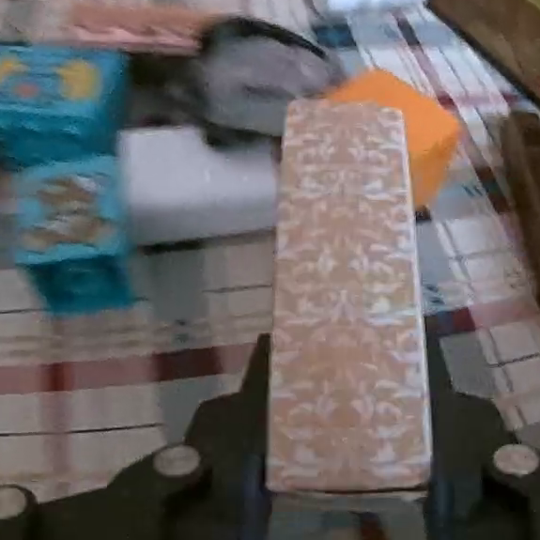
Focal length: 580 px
[INFO] the long pink patterned box located at <349, 402> depth: 8.5 cm
[INFO] the long pink patterned box located at <349, 402> breadth: 2.4 cm
